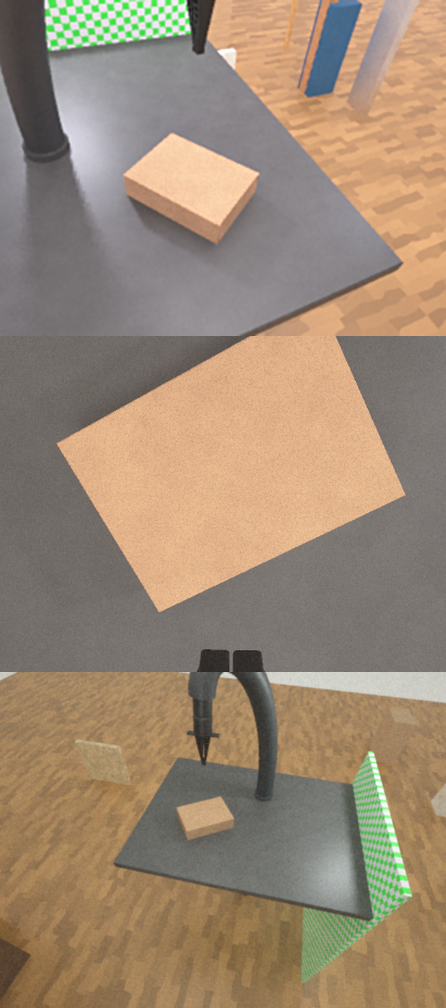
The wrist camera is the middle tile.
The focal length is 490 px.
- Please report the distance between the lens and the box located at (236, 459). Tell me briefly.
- 13.7 in.
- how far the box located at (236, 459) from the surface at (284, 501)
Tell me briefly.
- It's about 1.8 in.
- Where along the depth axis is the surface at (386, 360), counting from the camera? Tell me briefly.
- Looks like 15.0 in.
